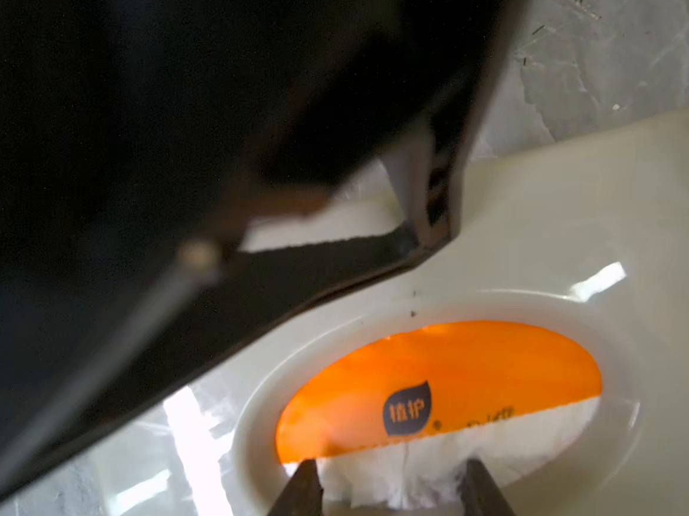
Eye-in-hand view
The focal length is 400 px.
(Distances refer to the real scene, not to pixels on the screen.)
Between the point at (627, 101) and the point at (568, 81), how far is it? Answer: 2.9cm
Estimate depth: the point at (295, 486). Answer: 8.4cm
Give the range difference of the point at (627, 101) relative to the point at (497, 472). Answer: 5.8cm
i need the depth for the point at (658, 73) Answer: 17.2cm
Which object, the point at (332, 500) or the point at (568, 81), has more distance to the camera? Answer: the point at (568, 81)
